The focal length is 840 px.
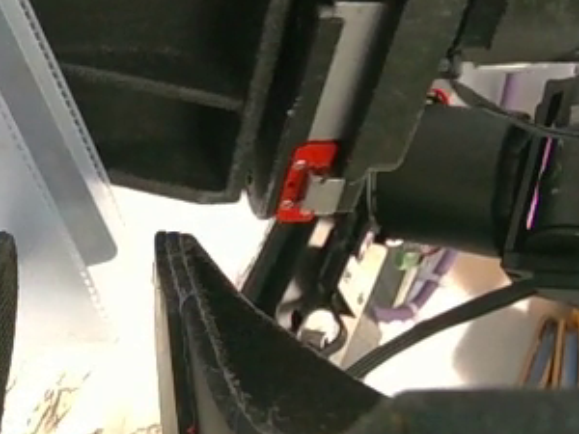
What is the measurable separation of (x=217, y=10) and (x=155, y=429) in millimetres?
180

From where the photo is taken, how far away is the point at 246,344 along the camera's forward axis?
0.310 ft

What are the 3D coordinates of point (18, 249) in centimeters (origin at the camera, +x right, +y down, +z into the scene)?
(-5.0, 0.6, 14.9)

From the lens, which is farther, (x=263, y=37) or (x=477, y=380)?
(x=477, y=380)

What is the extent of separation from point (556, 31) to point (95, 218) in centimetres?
8.7

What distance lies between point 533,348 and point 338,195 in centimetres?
58.2

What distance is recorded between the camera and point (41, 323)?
161mm

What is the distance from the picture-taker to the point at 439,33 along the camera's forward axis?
0.14 meters

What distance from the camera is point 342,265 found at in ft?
1.23

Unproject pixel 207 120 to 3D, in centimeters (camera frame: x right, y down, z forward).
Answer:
(-1.6, -1.9, 16.0)

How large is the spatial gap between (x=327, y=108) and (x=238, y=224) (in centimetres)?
17.0

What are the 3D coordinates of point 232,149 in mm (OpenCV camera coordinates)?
(-11, -13, 157)

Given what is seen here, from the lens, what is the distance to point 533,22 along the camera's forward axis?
0.15 metres

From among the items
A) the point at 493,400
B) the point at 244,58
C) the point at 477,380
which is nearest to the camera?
the point at 493,400

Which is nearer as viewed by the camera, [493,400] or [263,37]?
[493,400]

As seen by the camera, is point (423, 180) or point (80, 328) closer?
point (80, 328)

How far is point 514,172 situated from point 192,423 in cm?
27.3

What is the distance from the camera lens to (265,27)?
0.14 meters

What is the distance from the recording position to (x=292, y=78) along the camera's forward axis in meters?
0.14

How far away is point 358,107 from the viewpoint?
0.484ft

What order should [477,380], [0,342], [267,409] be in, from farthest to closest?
1. [477,380]
2. [0,342]
3. [267,409]

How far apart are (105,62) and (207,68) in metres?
0.02

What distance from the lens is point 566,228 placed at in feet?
1.02
